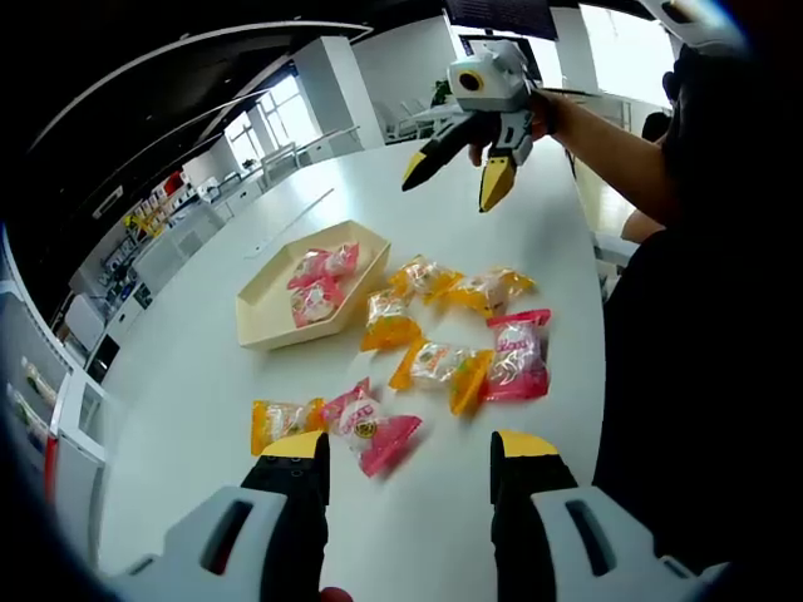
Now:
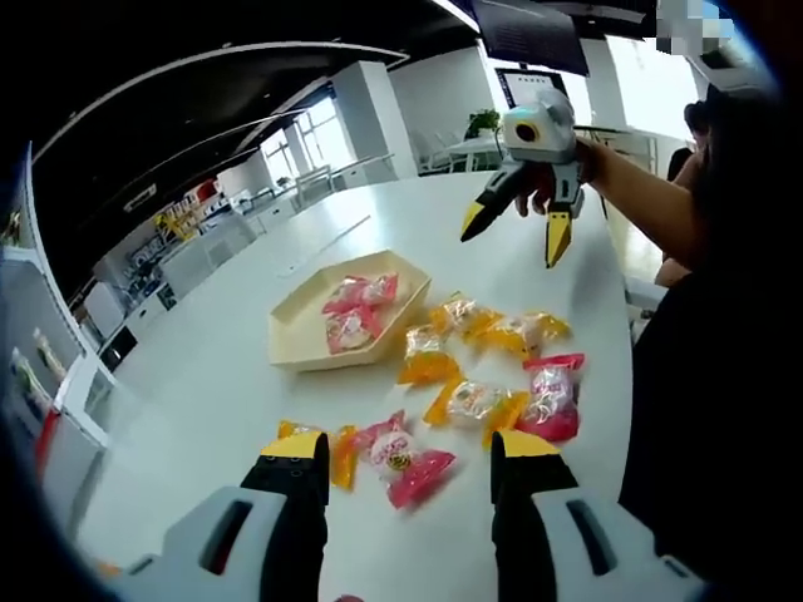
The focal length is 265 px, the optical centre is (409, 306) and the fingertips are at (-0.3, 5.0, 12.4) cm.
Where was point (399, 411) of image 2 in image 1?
[364, 379]
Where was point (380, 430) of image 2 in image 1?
[347, 400]
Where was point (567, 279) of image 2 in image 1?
[532, 235]
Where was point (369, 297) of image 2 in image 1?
[331, 268]
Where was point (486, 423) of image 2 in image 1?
[451, 385]
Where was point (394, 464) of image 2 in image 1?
[361, 432]
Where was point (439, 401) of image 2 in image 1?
[403, 366]
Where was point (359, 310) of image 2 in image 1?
[322, 282]
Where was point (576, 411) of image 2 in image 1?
[545, 370]
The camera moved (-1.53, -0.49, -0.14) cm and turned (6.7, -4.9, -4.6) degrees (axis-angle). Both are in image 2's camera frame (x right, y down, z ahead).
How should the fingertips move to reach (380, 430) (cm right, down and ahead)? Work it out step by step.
In image 1: (347, 400)
Lens distortion: too large to triangulate
Depth by eye ≈ 16.9 cm
Right of the camera ≈ -2.0 cm
Down from the camera ≈ 8.7 cm
From the fingertips = (right, down, depth) − fingertips = (-2.0, 8.7, 16.9) − (-0.3, 5.0, 12.4) = (-1.7, 3.7, 4.5) cm
Between the fingers? no
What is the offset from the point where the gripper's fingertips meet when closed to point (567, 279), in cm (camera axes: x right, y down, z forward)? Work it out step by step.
In image 1: (532, 235)
Lens distortion: too large to triangulate
Depth by eye ≈ 26.7 cm
Right of the camera ≈ 18.4 cm
Down from the camera ≈ -3.1 cm
From the fingertips = (right, down, depth) − fingertips = (18.4, -3.1, 26.7) − (-0.3, 5.0, 12.4) = (18.7, -8.1, 14.3) cm
Between the fingers? no
